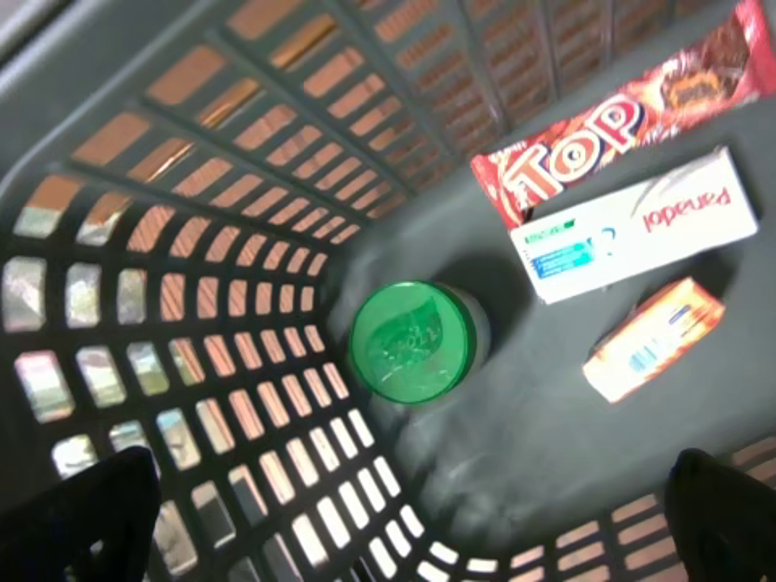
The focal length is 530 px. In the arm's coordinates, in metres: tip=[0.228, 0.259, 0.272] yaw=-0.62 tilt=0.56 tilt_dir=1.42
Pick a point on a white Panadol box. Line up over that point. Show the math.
White Panadol box: at (678, 215)
Going straight down, the gripper lands at: (515, 359)
Error right in the picture ≈ 0.092 m
Error up in the picture ≈ 0.085 m
Picture right, in the arm's axes = (cos(yaw), sin(yaw)) = (cos(-0.62), sin(-0.62)) = (0.814, -0.581)
Picture up, in the arm's axes = (-sin(yaw), cos(yaw)) = (0.581, 0.814)
Move = error right * picture right + error up * picture up = 0.092 * (0.814, -0.581) + 0.085 * (0.581, 0.814) = (0.124, 0.016) m
Goal = tip + move = (0.228, 0.259) + (0.124, 0.016) = (0.352, 0.275) m
Distance to move = sqrt(0.124^2 + 0.016^2) = 0.125 m
Already lined up (within 0.02 m)? 0.125 >= 0.02, so no
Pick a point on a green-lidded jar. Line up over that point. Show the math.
Green-lidded jar: at (419, 332)
Going straight down, the gripper lands at: (515, 359)
Error right in the picture ≈ -0.043 m
Error up in the picture ≈ 0.019 m
Picture right, in the arm's axes = (cos(yaw), sin(yaw)) = (cos(-0.62), sin(-0.62)) = (0.814, -0.581)
Picture up, in the arm's axes = (-sin(yaw), cos(yaw)) = (0.581, 0.814)
Move = error right * picture right + error up * picture up = -0.043 * (0.814, -0.581) + 0.019 * (0.581, 0.814) = (-0.024, 0.040) m
Goal = tip + move = (0.228, 0.259) + (-0.024, 0.040) = (0.204, 0.299) m
Distance to move = sqrt((-0.024)^2 + 0.040^2) = 0.047 m
Already lined up (within 0.02 m)? 0.047 >= 0.02, so no
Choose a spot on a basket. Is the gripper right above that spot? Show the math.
Basket: at (157, 178)
Going straight down, the gripper lands at: (515, 359)
Error right in the picture ≈ -0.128 m
Error up in the picture ≈ 0.082 m
Picture right, in the arm's axes = (cos(yaw), sin(yaw)) = (cos(-0.62), sin(-0.62)) = (0.814, -0.581)
Picture up, in the arm's axes = (-sin(yaw), cos(yaw)) = (0.581, 0.814)
Move = error right * picture right + error up * picture up = -0.128 * (0.814, -0.581) + 0.082 * (0.581, 0.814) = (-0.057, 0.141) m
Goal = tip + move = (0.228, 0.259) + (-0.057, 0.141) = (0.171, 0.400) m
Distance to move = sqrt((-0.057)^2 + 0.141^2) = 0.152 m
Lined up (within 0.02 m)? 0.152 >= 0.02, so no
